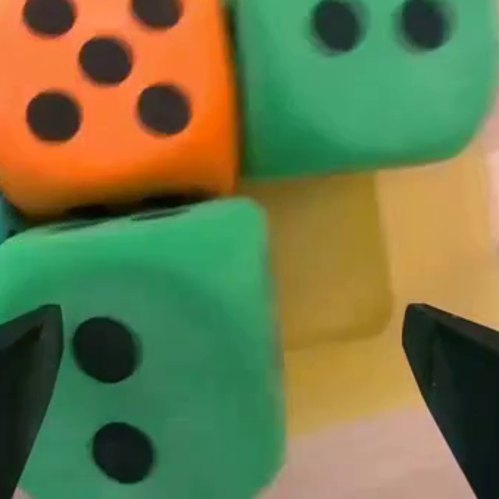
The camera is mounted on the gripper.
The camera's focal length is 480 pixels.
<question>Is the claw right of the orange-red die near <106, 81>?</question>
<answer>yes</answer>
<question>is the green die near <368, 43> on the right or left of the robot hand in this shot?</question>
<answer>right</answer>
